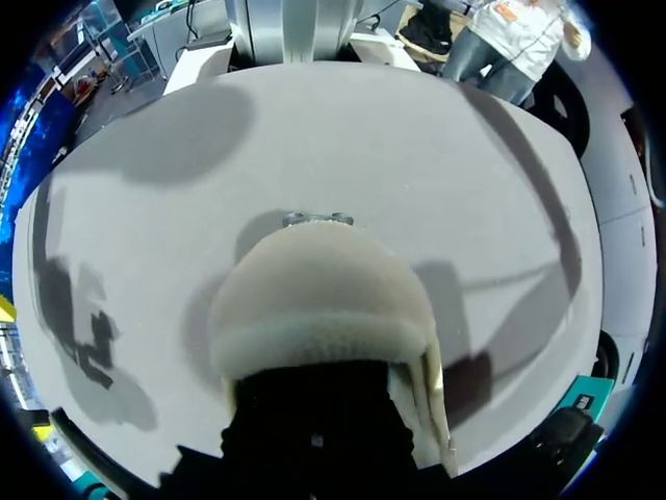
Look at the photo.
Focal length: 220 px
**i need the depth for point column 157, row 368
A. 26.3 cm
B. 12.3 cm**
B

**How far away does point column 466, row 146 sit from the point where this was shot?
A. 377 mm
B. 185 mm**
B

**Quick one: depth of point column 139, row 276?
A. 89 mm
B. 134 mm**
B

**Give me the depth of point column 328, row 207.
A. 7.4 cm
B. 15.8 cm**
B

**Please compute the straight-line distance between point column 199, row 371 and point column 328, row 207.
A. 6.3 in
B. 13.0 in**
A

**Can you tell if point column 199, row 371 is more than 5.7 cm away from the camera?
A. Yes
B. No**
A

